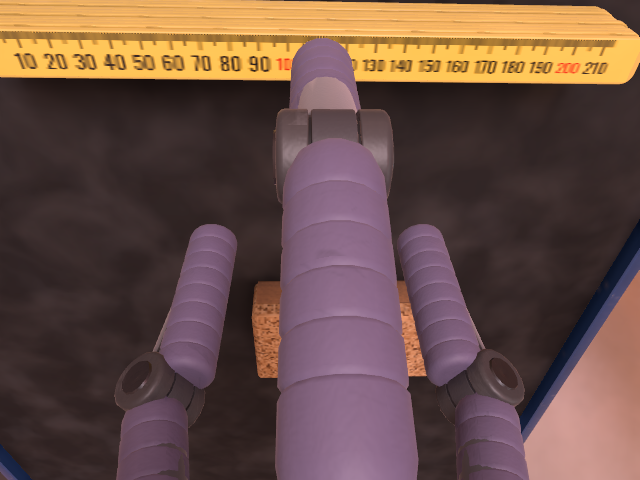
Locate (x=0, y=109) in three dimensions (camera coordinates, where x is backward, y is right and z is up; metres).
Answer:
(-0.216, -0.139, 0.057)

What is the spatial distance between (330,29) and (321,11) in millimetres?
19

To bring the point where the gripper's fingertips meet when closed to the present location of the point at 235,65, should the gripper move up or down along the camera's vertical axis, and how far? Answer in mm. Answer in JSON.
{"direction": "up", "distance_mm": 54}

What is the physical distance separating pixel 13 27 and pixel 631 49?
20.8 centimetres

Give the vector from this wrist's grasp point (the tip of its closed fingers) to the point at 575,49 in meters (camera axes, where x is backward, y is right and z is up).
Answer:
(-0.040, 0.088, 0.059)

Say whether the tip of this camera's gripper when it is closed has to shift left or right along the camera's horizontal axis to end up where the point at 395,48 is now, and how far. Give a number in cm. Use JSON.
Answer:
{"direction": "right", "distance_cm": 2.6}

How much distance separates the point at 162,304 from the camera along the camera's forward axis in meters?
0.307

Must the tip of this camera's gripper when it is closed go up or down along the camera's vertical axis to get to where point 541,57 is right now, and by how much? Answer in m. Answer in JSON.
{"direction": "up", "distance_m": 0.057}

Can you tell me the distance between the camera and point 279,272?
29.0 centimetres

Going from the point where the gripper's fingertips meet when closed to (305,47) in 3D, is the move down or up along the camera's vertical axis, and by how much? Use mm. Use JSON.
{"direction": "up", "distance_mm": 35}

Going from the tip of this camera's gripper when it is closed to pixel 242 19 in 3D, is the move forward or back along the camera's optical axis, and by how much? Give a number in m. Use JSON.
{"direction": "forward", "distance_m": 0.042}

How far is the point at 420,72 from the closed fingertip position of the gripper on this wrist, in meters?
0.077

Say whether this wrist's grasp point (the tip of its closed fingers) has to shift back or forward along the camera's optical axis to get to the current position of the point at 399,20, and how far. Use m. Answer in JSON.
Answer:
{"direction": "forward", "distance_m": 0.045}

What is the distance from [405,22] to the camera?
17.5 cm

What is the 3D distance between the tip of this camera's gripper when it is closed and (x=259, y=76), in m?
0.070

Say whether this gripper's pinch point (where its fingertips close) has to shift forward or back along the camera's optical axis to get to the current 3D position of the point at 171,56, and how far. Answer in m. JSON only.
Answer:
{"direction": "forward", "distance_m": 0.037}

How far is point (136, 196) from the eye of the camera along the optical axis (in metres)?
0.250

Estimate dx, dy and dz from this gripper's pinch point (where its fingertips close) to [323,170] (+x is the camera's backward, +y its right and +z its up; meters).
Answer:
(0.070, 0.001, 0.002)

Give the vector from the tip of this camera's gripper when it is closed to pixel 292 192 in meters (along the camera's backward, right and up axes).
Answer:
(0.068, -0.003, -0.001)

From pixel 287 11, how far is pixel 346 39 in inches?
1.17
